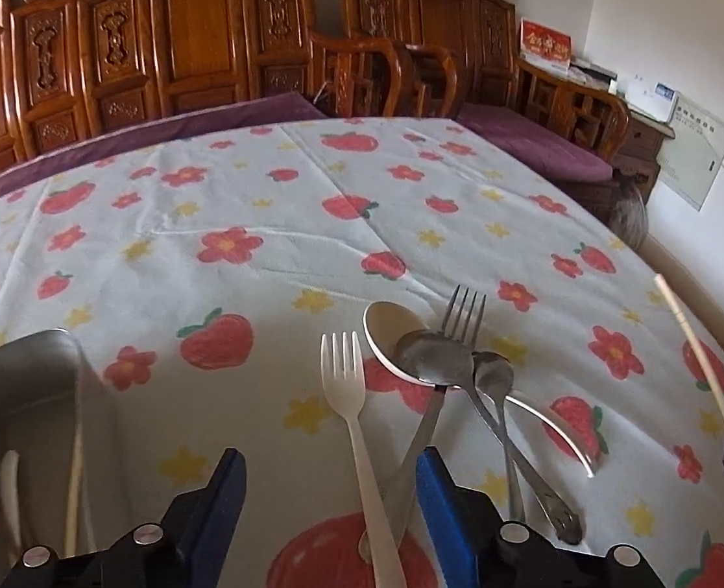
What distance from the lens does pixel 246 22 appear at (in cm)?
94.9

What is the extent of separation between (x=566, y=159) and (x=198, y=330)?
1.04 meters

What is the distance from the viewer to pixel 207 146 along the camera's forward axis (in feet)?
1.64

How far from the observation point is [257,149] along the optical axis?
0.49 meters

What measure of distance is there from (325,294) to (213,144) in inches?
13.77

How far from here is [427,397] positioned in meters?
0.23

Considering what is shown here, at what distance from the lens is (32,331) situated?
0.756 ft

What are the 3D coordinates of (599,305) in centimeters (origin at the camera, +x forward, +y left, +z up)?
(32.1, -21.8, -0.3)

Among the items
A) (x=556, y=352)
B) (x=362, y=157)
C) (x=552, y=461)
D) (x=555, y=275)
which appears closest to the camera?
(x=552, y=461)

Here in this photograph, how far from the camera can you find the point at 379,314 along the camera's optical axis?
237 millimetres

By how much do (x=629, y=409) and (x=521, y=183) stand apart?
0.35 meters

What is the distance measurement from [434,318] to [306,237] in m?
0.13

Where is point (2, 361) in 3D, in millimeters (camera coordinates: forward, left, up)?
(157, 204, -29)

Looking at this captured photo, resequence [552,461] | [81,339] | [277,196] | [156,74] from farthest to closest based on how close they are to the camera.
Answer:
[156,74] → [277,196] → [81,339] → [552,461]

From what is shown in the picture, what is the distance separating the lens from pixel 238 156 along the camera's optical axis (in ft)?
1.54

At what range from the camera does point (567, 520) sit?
0.17 meters

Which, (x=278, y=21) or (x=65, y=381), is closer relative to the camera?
(x=65, y=381)

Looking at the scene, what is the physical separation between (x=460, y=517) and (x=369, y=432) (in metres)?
0.13

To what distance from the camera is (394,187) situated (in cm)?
43.0

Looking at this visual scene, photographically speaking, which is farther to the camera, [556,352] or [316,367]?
[556,352]

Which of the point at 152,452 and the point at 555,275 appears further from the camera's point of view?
the point at 555,275

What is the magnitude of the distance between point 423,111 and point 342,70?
23.1 centimetres

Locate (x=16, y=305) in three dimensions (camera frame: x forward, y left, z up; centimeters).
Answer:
(24.9, 29.5, 0.4)
